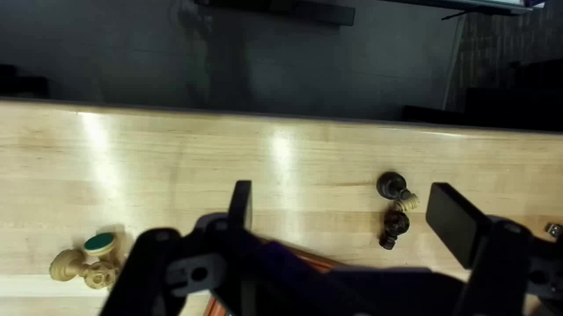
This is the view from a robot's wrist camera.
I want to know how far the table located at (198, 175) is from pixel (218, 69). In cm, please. 96.8 cm
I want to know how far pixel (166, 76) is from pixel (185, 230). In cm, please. 99.6 cm
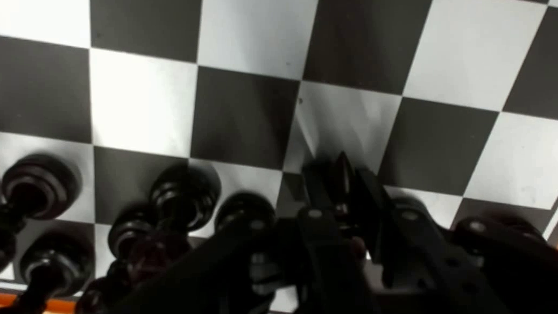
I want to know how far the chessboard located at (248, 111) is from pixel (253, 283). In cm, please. 6.7 cm
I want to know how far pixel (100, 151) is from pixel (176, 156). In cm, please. 3.1 cm
